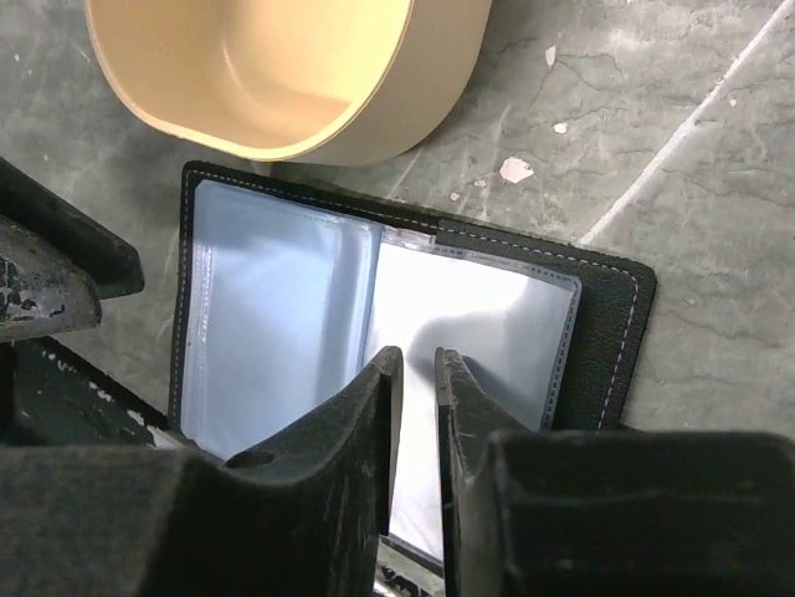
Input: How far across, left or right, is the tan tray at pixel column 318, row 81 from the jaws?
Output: left 0.032 m
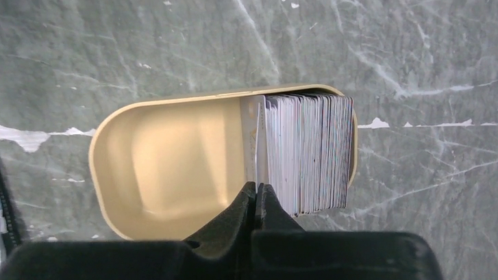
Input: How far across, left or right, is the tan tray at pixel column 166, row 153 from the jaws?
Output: left 0.076 m
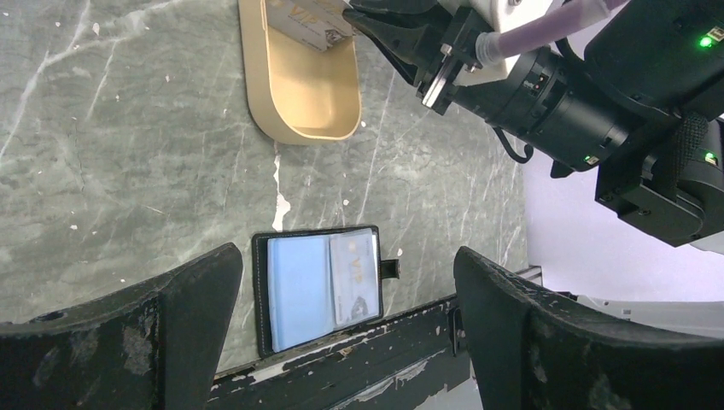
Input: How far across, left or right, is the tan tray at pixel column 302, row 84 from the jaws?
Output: left 0.053 m
